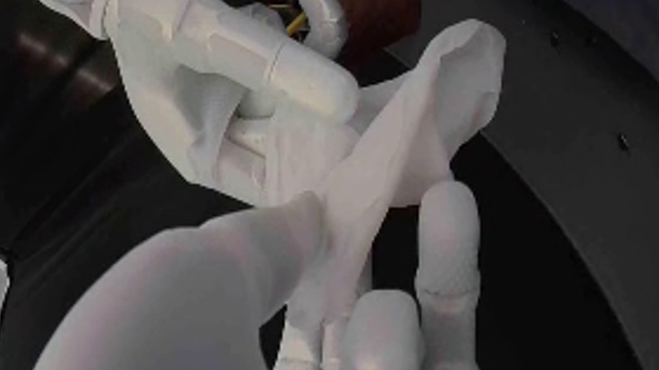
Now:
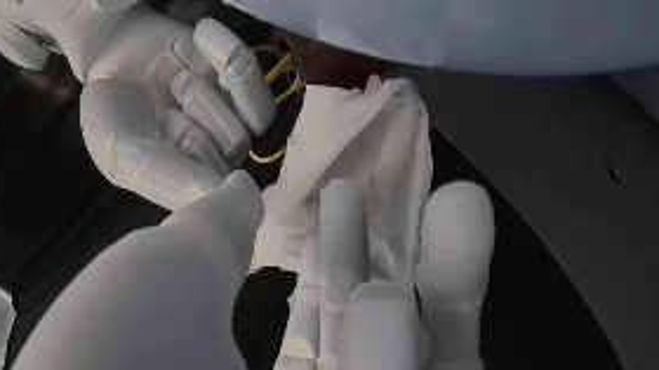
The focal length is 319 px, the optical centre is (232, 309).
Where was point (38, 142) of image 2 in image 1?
[38, 107]
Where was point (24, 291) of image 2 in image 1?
[19, 258]
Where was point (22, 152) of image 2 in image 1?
[20, 116]
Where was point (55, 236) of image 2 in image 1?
[51, 204]
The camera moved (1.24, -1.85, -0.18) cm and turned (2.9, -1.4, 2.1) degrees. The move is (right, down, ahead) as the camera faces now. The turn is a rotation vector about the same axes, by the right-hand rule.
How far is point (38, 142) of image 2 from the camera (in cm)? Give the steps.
Match in image 1: (38, 107)
Lens distortion: too large to triangulate
Depth by eye: about 96.5 cm
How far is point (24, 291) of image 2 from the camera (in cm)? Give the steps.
Match in image 1: (19, 258)
Lens distortion: too large to triangulate
Depth by eye: about 136.7 cm
